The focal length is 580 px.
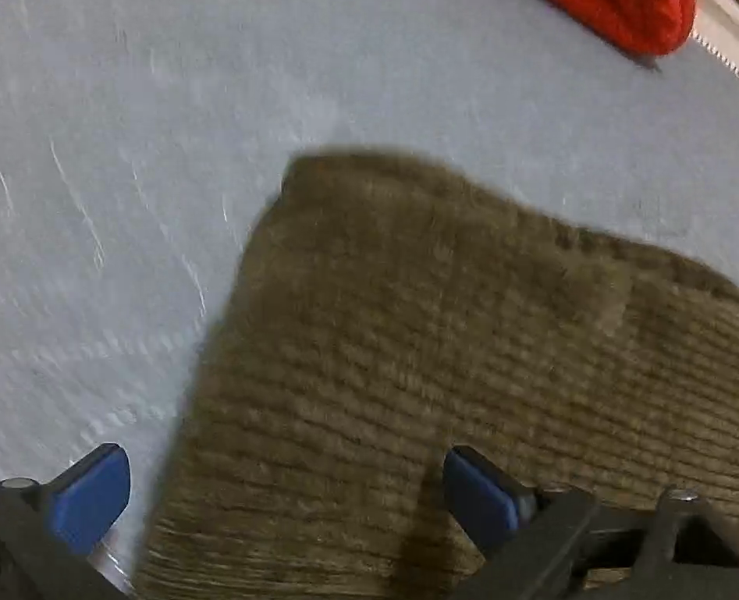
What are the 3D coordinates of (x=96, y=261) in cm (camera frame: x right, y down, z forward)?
(-10.8, -1.6, 21.2)

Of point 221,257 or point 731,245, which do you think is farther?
point 731,245

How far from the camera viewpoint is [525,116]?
1.323 ft

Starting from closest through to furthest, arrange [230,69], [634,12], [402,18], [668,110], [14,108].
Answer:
[14,108] < [230,69] < [402,18] < [668,110] < [634,12]

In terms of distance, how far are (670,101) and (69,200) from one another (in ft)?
2.065

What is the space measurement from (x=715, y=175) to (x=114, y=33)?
0.570 m

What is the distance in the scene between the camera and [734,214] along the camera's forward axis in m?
0.501

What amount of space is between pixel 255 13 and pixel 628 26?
53.6cm

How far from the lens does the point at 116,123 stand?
0.251m

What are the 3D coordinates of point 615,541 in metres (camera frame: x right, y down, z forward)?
(0.042, 0.039, 0.085)

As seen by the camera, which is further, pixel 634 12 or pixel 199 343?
pixel 634 12

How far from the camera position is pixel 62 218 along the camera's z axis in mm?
215

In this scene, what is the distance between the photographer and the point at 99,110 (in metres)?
0.251

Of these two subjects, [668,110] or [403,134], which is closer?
[403,134]

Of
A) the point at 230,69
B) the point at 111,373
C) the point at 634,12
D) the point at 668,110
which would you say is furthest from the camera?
the point at 634,12

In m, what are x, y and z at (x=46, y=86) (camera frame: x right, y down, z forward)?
(-0.160, -0.110, 0.246)

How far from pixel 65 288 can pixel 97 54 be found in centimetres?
15.1

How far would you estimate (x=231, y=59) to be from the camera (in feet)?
1.008

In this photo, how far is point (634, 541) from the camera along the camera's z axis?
0.276ft

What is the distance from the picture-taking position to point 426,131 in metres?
0.342

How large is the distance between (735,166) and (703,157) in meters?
0.088

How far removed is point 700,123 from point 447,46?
0.385 m

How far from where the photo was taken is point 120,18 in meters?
0.293
